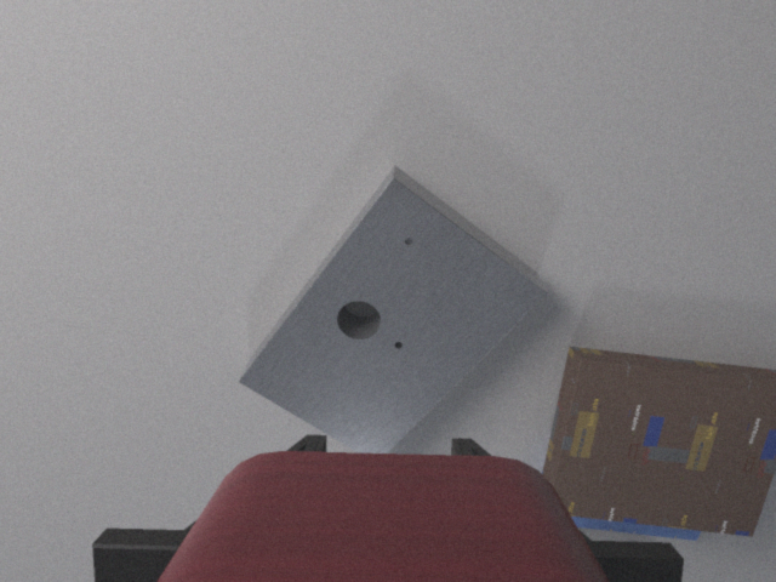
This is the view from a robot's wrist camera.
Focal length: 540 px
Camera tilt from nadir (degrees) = 26
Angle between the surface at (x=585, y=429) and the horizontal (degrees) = 11
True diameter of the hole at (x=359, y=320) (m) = 0.027
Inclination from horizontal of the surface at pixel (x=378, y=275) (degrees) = 0
